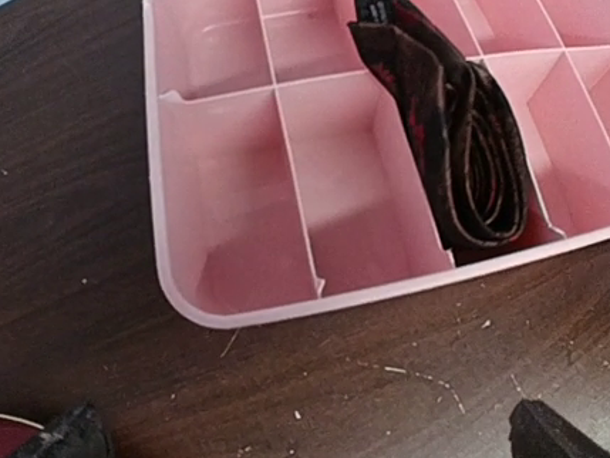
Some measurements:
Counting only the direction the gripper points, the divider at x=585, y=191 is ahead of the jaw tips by 178 mm.
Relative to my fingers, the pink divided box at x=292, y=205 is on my left.
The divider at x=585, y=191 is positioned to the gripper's right.
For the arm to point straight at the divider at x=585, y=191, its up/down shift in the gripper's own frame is 24 mm down.
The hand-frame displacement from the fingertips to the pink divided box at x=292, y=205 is 11 mm left, 44 mm down and 198 mm forward.
